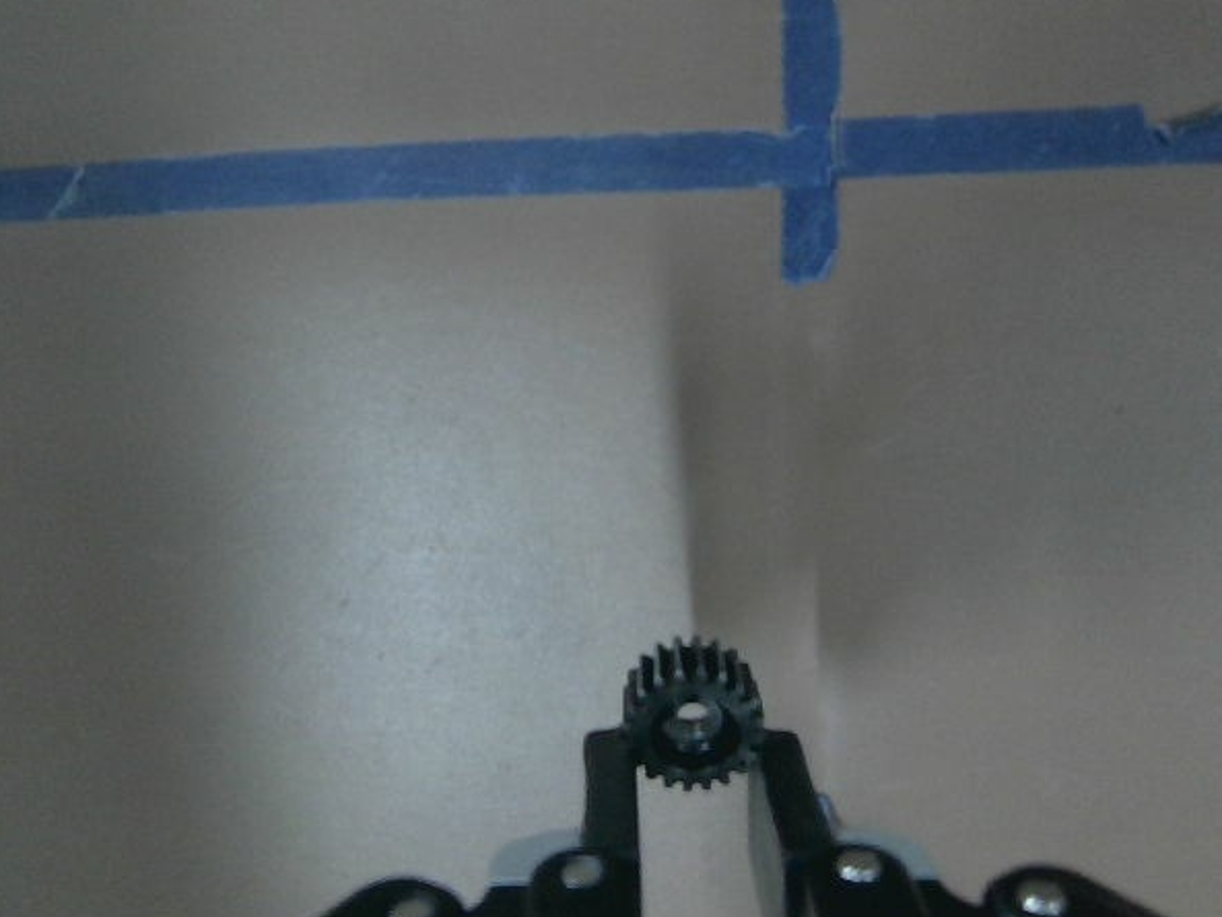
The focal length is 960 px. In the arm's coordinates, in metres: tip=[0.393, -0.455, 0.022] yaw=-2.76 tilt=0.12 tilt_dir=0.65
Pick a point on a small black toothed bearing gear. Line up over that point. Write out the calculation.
Small black toothed bearing gear: at (691, 726)
Spot straight below the gripper: (690, 792)
Gap right in the image ≈ -0.001 m
Gap up in the image ≈ 0.012 m
Image right, in the arm's axes = (cos(yaw), sin(yaw)) = (cos(-2.76), sin(-2.76)) = (-0.928, -0.372)
Image up, in the arm's axes = (-sin(yaw), cos(yaw)) = (0.372, -0.928)
Move = gap right * image right + gap up * image up = -0.001 * (-0.928, -0.372) + 0.012 * (0.372, -0.928) = (0.005, -0.011) m
Target = tip + move = (0.393, -0.455) + (0.005, -0.011) = (0.398, -0.466) m
Length of the move = sqrt(0.005^2 + (-0.011)^2) = 0.012 m
Lined up before moving (within 0.02 m)? 0.012 < 0.02, so yes
